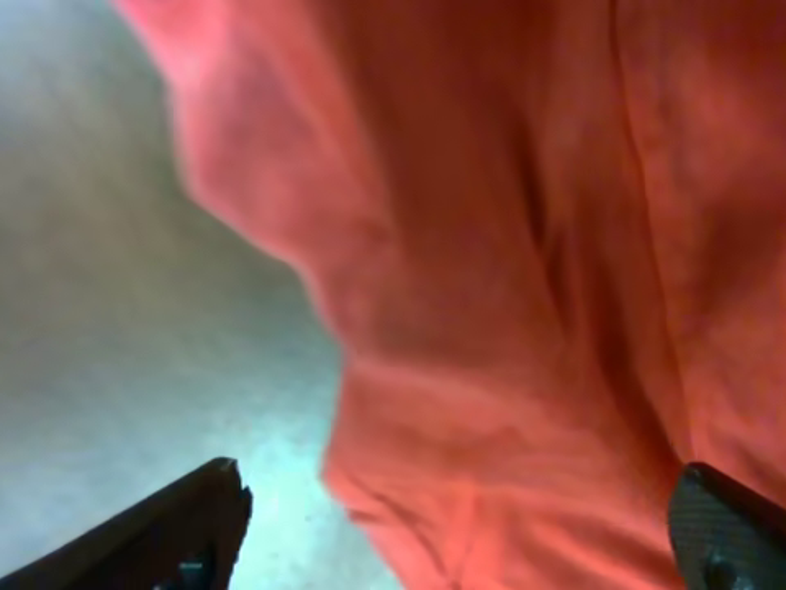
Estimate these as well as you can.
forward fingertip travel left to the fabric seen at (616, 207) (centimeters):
5.1
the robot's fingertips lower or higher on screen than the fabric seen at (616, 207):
lower
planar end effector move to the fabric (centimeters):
right: 3.8; up: 3.7
